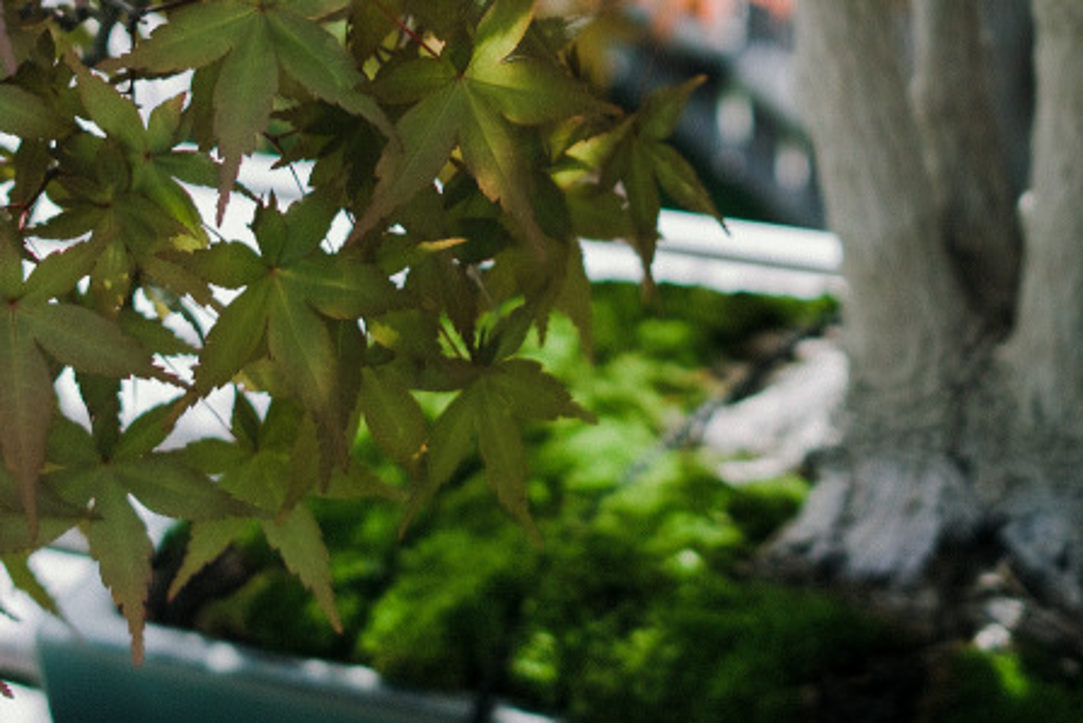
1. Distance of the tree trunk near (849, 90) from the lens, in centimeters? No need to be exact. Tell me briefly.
Roughly 73 cm from the viewpoint.
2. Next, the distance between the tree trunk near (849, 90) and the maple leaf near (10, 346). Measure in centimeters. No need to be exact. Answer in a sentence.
That's roughly 34 cm.
